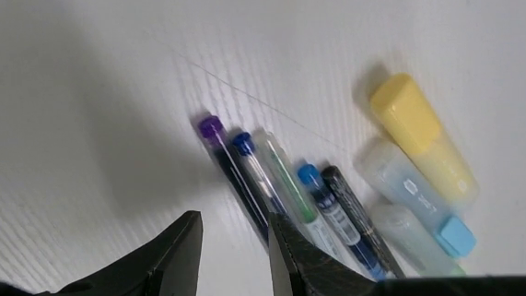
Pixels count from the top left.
- Which side of the gripper, right or left, faces toward the blue cap near (454, 237) in the camera image?
[a] left [b] right
- [b] right
- If someone crossed the blue cap near (454, 237) over to the gripper's opposite side, would it move left or right as seen by the camera?
[a] right [b] left
- [b] left
